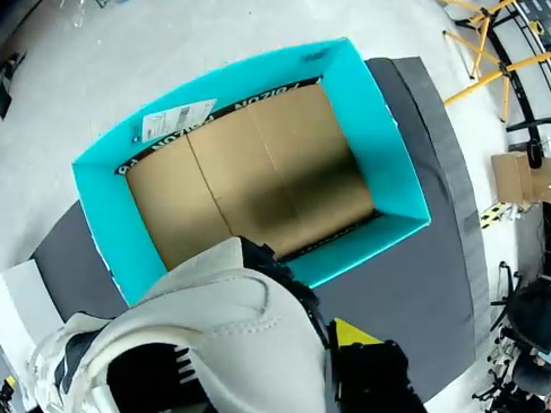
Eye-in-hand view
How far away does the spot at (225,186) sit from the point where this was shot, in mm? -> The depth is 396mm.
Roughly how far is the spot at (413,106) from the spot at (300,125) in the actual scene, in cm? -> Close to 26.1cm.
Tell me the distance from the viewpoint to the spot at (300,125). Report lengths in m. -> Close to 0.400m.
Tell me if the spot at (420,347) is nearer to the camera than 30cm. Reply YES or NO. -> NO
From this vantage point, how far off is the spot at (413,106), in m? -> Depth: 0.421m.
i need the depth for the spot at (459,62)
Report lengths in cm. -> I'd estimate 124.3cm.
